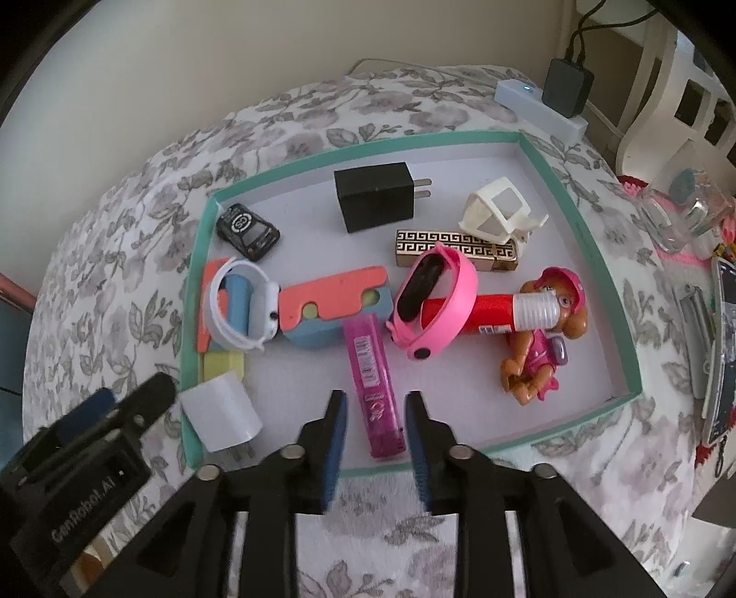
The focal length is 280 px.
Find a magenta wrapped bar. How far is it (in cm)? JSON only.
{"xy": [373, 391], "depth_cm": 14.8}
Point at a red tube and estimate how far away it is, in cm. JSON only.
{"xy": [483, 313], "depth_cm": 13.8}
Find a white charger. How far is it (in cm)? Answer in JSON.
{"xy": [221, 416], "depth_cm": 14.3}
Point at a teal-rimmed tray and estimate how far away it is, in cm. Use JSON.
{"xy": [594, 249], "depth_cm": 14.8}
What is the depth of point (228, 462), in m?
0.17
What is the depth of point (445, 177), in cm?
21.2
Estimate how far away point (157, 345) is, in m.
0.21
